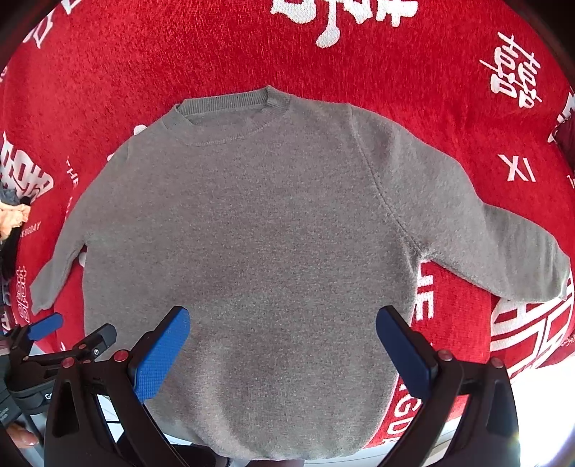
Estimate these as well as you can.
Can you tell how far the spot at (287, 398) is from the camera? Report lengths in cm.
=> It's about 17cm away.
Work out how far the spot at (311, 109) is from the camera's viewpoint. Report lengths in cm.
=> It's roughly 23cm from the lens.
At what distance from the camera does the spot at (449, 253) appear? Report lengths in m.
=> Close to 0.18m.
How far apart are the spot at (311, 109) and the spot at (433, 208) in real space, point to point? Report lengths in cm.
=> Roughly 18cm in a straight line.
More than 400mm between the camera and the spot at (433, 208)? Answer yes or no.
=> no
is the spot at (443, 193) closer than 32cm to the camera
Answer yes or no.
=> yes
